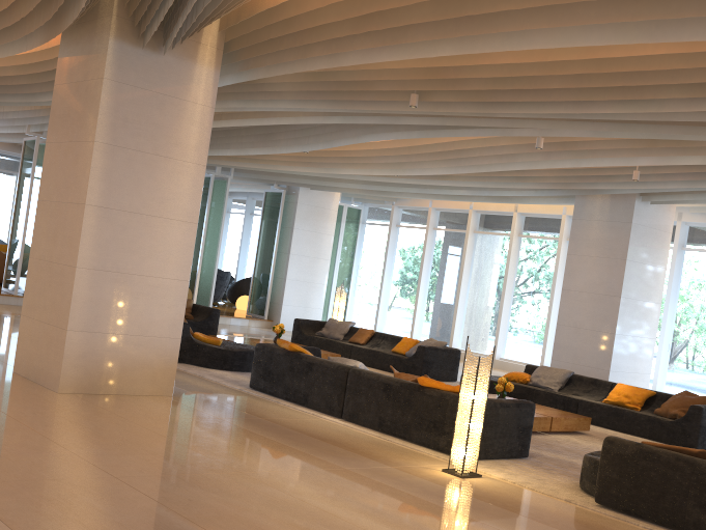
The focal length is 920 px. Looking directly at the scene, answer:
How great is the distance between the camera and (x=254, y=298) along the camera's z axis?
2315 centimetres

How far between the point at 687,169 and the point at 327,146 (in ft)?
18.1

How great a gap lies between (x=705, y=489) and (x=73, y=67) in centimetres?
741

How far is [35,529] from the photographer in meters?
4.93

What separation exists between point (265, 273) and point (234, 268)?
6680 mm

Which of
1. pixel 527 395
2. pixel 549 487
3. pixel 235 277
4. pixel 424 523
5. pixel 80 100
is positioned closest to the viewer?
pixel 424 523

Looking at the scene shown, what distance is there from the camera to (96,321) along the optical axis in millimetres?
9408

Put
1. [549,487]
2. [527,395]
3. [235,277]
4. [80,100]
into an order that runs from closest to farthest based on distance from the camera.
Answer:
[549,487] → [80,100] → [527,395] → [235,277]

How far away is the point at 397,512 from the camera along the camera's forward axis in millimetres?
6258

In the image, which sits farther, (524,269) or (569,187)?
(524,269)

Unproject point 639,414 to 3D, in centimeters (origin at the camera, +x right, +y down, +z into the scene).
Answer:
(378, 197, 1187)

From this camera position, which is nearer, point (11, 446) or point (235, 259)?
point (11, 446)

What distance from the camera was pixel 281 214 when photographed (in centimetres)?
2259

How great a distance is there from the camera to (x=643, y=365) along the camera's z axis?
15.6m

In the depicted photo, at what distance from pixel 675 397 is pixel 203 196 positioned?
12.7m

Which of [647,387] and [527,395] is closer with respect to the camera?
[527,395]

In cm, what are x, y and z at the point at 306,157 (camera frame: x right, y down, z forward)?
(-91, -213, 1837)

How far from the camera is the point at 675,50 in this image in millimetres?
7687

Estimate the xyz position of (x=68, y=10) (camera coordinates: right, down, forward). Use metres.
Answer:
(-2.69, -2.41, 9.04)

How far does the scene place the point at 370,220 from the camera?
24.5 meters

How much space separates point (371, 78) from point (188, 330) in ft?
15.4

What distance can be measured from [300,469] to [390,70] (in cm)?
481

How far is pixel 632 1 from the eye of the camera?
6.29m
